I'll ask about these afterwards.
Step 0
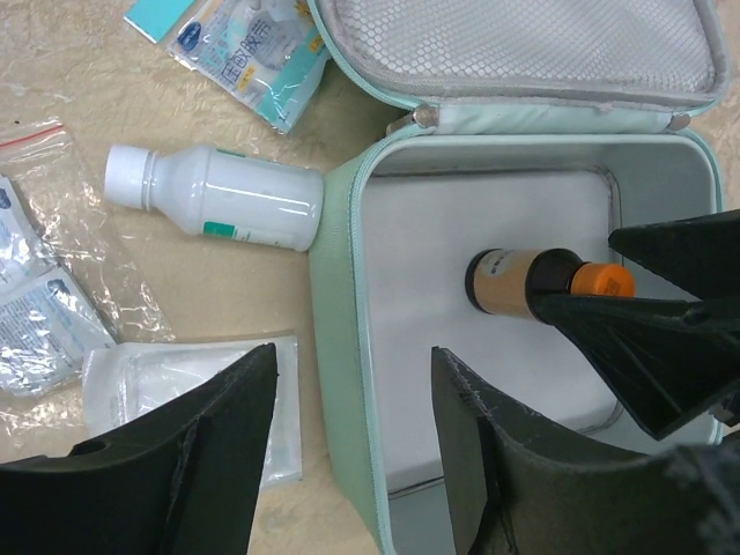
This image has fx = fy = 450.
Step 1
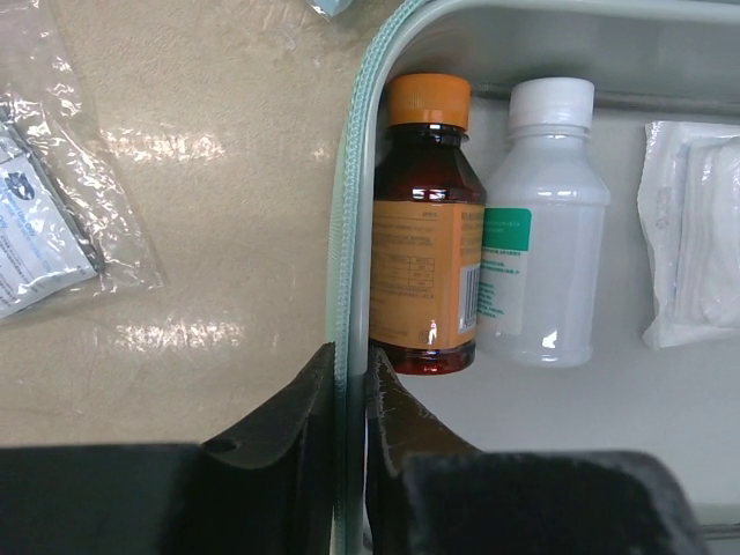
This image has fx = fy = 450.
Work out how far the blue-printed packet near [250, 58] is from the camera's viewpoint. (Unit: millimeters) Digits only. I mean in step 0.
241
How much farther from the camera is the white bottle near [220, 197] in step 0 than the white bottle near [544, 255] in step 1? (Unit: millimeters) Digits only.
57
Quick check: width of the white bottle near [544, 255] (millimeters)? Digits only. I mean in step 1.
41
